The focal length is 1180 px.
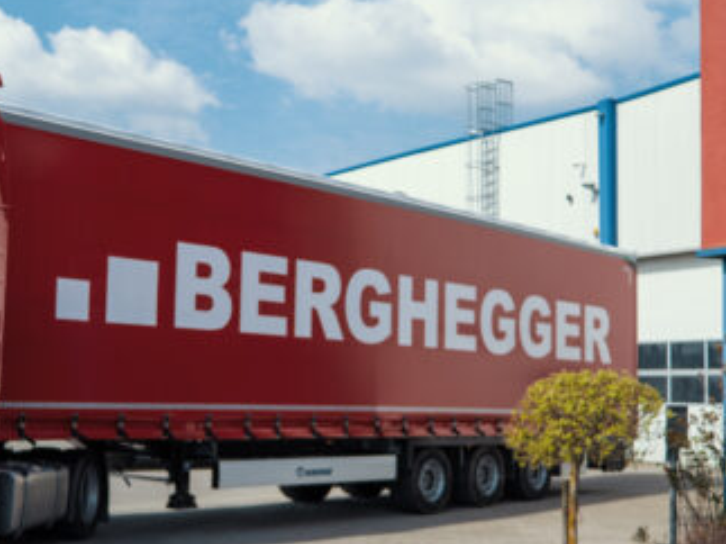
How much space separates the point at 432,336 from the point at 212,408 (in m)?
4.05

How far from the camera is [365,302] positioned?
14.1 metres

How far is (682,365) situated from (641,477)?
3.33 meters

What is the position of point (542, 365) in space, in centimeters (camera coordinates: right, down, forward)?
(258, 137, 1738)

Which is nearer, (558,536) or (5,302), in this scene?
(5,302)

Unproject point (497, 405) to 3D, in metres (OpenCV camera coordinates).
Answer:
(1.85, 1.87, 16.50)

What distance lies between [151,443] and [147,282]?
178 centimetres

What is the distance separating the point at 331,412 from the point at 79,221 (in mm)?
4271

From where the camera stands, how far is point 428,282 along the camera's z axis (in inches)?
599

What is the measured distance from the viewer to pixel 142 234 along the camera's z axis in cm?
1130

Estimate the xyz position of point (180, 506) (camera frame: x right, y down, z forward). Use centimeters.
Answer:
(-196, 253, 1242)

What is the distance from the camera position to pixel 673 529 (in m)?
10.9

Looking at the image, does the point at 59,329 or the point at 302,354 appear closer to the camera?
the point at 59,329

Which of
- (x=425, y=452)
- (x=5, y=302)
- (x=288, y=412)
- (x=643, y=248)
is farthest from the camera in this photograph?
(x=643, y=248)

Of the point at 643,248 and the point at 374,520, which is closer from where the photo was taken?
the point at 374,520

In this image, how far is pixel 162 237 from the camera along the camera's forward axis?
37.8 feet

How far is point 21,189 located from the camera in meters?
10.0

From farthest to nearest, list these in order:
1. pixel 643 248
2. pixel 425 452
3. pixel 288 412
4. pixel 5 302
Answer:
pixel 643 248
pixel 425 452
pixel 288 412
pixel 5 302

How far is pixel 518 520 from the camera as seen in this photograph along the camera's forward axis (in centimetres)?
1521

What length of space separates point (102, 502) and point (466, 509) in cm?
641

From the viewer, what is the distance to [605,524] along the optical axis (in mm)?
14898

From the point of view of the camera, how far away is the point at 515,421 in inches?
432

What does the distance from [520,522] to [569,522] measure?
183 inches
